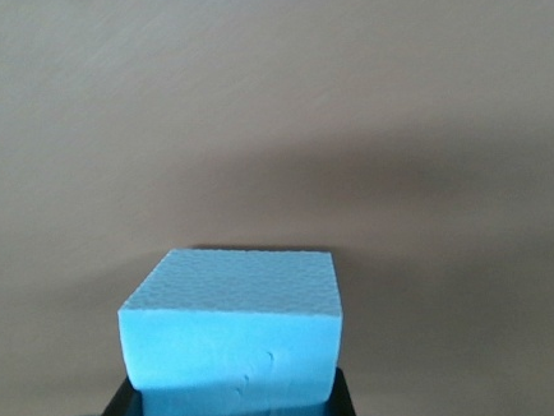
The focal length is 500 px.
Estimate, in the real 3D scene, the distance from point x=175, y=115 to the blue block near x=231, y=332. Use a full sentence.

The estimated distance from the blue block near x=231, y=332 to point x=175, y=115 is 9.0 cm.

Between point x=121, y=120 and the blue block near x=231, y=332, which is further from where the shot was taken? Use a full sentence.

Seen from the camera, of the blue block near x=231, y=332 and point x=121, y=120 the further one is point x=121, y=120.

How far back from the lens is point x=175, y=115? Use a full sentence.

From where the picture was taken, point x=175, y=115 is about 18.5 cm away.

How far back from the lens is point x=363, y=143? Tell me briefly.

The range from the camera to point x=363, y=143 is 18.7 cm.

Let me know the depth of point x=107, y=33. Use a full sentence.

From the viewpoint of this photo, point x=107, y=33 is 17.9 cm away.

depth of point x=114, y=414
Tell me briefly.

The camera sees point x=114, y=414 at a depth of 12.8 cm.

